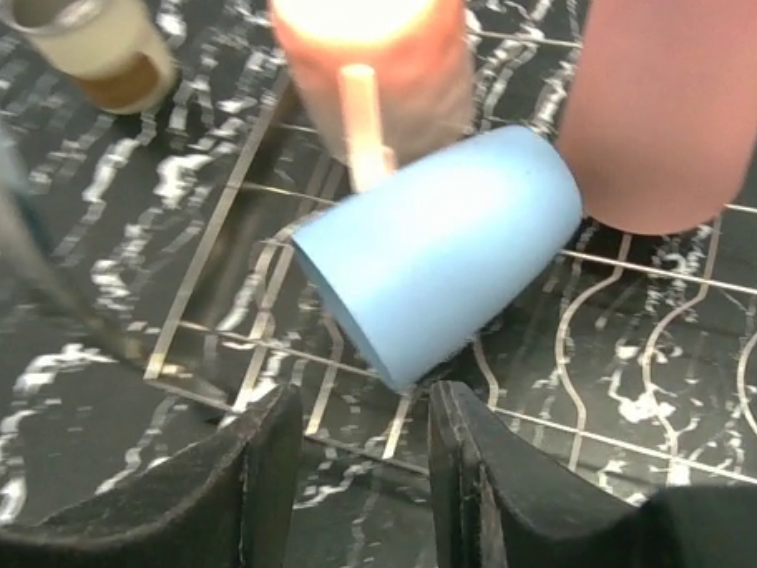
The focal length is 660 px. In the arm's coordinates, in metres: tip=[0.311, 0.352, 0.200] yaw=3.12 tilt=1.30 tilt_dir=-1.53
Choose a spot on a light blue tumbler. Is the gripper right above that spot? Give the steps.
Light blue tumbler: at (417, 259)
Going straight down, the gripper lands at: (455, 504)
Error right in the image ≈ 0.004 m
Error up in the image ≈ 0.068 m
Image right, in the arm's axes = (cos(yaw), sin(yaw)) = (cos(3.12), sin(3.12)) = (-1.000, 0.022)
Image up, in the arm's axes = (-sin(yaw), cos(yaw)) = (-0.022, -1.000)
Move = error right × image right + error up × image up = 0.004 × (-1.000, 0.022) + 0.068 × (-0.022, -1.000) = (-0.005, -0.068) m
New position = tip + move = (0.311, 0.352) + (-0.005, -0.068) = (0.306, 0.284) m
Distance to move = √((-0.005)² + (-0.068)²) = 0.068 m
Lined up (within 0.02 m)? 0.068 ≥ 0.02, so no
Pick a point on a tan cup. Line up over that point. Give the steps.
Tan cup: at (73, 2)
Going straight down, the gripper lands at: (455, 504)
Error right in the image ≈ -0.228 m
Error up in the image ≈ 0.315 m
Image right, in the arm's axes = (cos(yaw), sin(yaw)) = (cos(3.12), sin(3.12)) = (-1.000, 0.022)
Image up, in the arm's axes = (-sin(yaw), cos(yaw)) = (-0.022, -1.000)
Move = error right × image right + error up × image up = -0.228 × (-1.000, 0.022) + 0.315 × (-0.022, -1.000) = (0.221, -0.320) m
New position = tip + move = (0.311, 0.352) + (0.221, -0.320) = (0.532, 0.032) m
Distance to move = √(0.221² + (-0.320)²) = 0.389 m
Lined up to begin with (within 0.02 m)? 0.389 ≥ 0.02, so no
